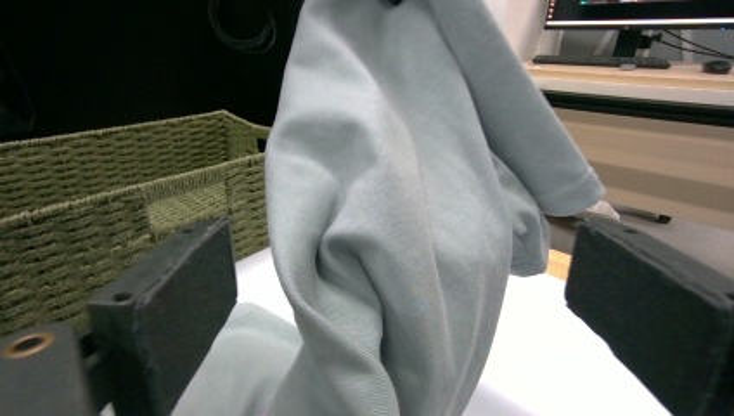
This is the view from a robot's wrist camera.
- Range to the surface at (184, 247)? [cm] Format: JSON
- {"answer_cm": 7.6}
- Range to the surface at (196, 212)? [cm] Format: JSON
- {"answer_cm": 38.4}
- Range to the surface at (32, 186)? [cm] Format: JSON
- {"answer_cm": 47.0}
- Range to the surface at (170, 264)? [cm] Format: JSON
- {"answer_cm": 6.9}
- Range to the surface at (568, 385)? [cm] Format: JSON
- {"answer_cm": 28.5}
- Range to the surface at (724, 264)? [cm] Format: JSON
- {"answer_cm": 148.0}
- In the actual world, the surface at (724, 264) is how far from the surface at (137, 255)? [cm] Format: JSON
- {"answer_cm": 199.1}
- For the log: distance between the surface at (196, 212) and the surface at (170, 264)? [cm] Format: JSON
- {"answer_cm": 34.4}
